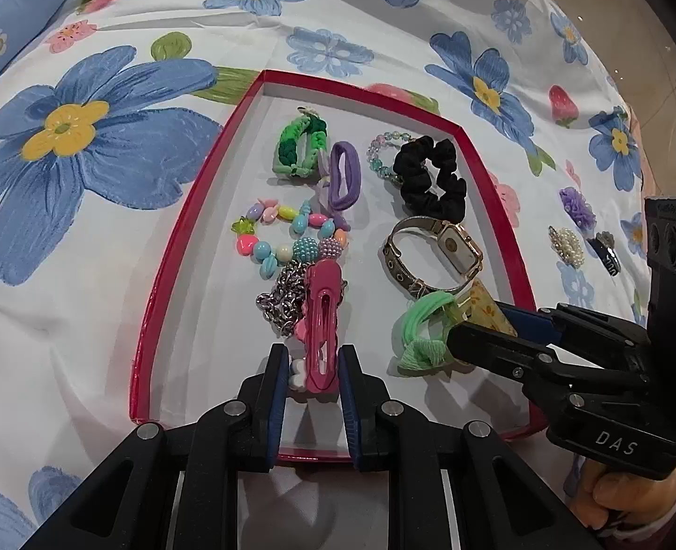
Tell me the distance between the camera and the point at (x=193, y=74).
7.6 inches
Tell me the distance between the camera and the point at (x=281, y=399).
3.5 inches
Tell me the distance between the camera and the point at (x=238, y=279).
5.5 inches
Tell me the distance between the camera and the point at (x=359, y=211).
7.4 inches
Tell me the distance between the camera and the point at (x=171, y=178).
5.7 inches
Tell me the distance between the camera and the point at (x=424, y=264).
7.2 inches
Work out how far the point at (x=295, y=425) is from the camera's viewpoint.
4.4 inches
